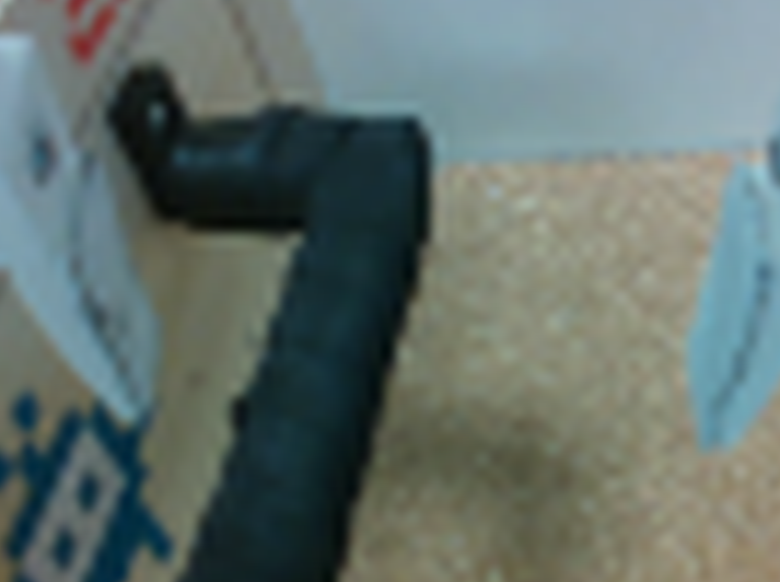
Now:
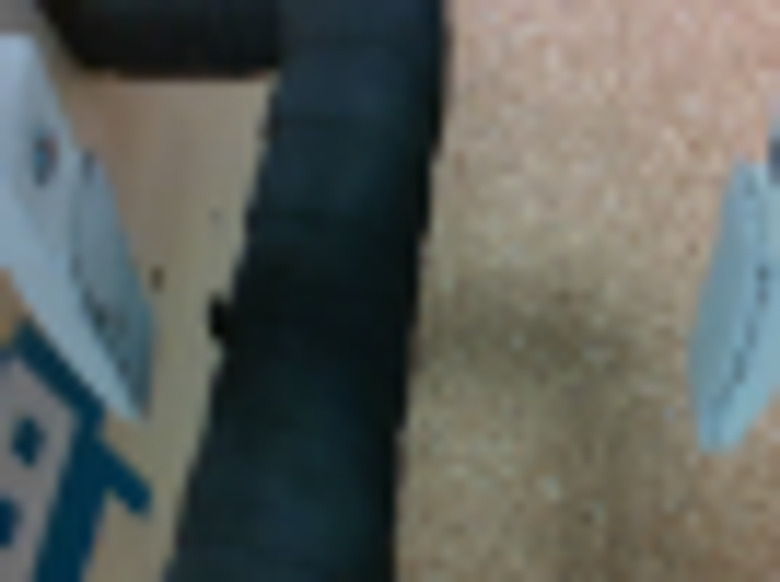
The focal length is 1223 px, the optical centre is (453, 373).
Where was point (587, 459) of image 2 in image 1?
[526, 560]
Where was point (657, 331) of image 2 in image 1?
[597, 460]
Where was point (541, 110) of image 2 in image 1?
[523, 271]
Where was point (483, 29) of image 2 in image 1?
[484, 199]
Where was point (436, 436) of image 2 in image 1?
[406, 530]
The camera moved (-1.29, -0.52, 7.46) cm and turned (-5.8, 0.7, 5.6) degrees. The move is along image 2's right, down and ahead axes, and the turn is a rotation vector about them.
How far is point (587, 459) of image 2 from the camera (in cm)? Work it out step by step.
Match in image 1: (526, 560)
Lens distortion: small
Without the rotation = (526, 560) rotated by (5.8, -0.7, -5.6) degrees = (522, 428)
Shift in x = 522 - 587 = -65 px
Pixels from centre = 522 - 453 = 69 px
Depth = (focal length · move right - pixels from centre · move ahead) / shift = (1223 · (-1.29) - 69 · 7.46) / (-65) = (-1577.67 - 514.74) / (-65) = -2092.41 / (-65) = 32.2 cm
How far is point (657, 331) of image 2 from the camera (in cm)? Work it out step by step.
Match in image 1: (597, 460)
Lens distortion: small
Without the rotation = (597, 460) rotated by (5.8, -0.7, -5.6) degrees = (583, 323)
Shift in x = 583 - 657 = -74 px
Pixels from centre = 583 - 453 = 130 px
Depth = (focal length · move right - pixels from centre · move ahead) / shift = (1223 · (-1.29) - 130 · 7.46) / (-74) = (-1577.67 - 969.8) / (-74) = -2547.47 / (-74) = 34.4 cm
